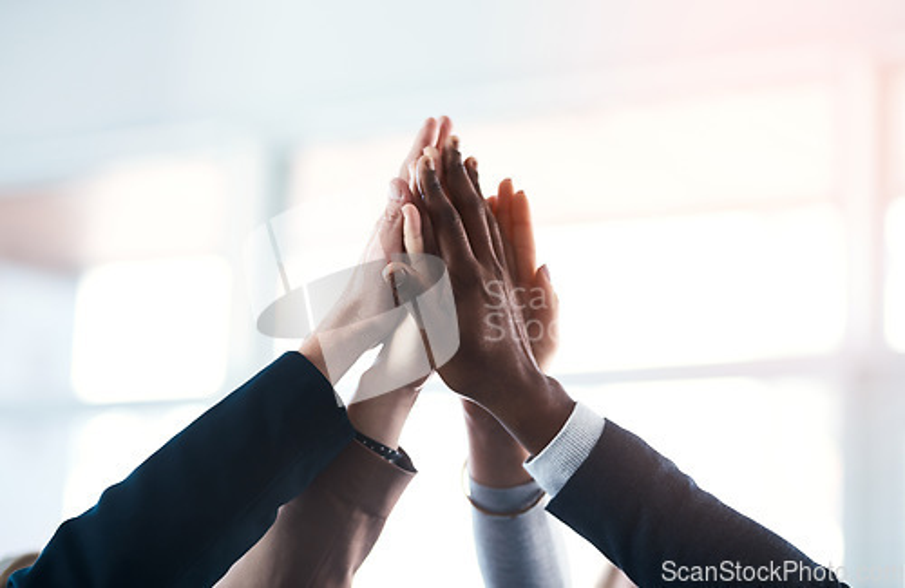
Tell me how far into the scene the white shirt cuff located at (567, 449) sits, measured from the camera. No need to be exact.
Estimated at 38 inches.
